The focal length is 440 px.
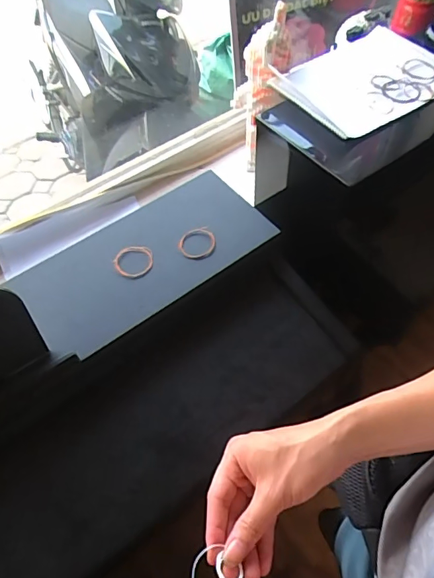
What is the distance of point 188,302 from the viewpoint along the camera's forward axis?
68.2cm

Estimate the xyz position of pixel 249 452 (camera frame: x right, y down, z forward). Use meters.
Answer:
(0.028, 0.138, 0.376)

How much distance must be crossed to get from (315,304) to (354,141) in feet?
0.91

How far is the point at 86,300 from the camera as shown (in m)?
0.68

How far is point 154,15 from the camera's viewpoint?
5.930 ft

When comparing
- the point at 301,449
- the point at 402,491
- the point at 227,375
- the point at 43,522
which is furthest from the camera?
the point at 227,375

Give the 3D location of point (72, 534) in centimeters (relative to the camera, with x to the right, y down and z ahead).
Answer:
(-18.8, 31.9, 57.8)

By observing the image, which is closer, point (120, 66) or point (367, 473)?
point (367, 473)

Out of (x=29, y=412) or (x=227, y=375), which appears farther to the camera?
(x=227, y=375)

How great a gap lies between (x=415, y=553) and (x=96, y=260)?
573 millimetres

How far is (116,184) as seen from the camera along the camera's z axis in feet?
3.46

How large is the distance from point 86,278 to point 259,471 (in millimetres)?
446

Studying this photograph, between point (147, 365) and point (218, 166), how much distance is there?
0.63m

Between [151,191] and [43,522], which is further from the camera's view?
[151,191]

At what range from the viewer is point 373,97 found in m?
0.78

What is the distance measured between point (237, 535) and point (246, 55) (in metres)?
0.85

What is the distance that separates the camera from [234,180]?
1.11 m

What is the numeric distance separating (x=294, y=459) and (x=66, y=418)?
379 millimetres

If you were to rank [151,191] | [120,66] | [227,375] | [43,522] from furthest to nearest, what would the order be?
1. [120,66]
2. [151,191]
3. [227,375]
4. [43,522]

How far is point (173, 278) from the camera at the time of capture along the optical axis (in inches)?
27.22

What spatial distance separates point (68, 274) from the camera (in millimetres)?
707

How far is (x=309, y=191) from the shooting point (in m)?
0.98

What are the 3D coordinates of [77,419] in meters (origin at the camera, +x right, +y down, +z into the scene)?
(-0.197, 0.184, 0.625)
